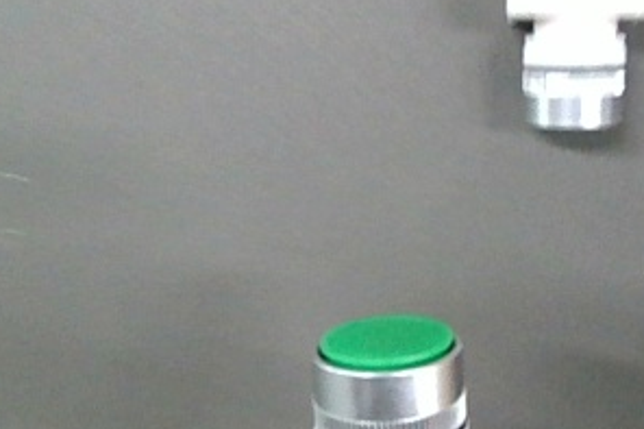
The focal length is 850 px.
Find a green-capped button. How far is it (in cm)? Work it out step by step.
Location: (381, 342)
Opposite edges: (320, 344), (453, 344)
Size in pixels = 453 − 320 = 133 px
Physical size ≈ 2.4 cm
Distance = focal length × physical size ÷ size in pixels = 850 × 2.4 ÷ 133 = 15.3 cm
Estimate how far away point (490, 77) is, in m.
0.24
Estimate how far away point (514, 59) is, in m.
0.24
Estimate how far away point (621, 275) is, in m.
0.26
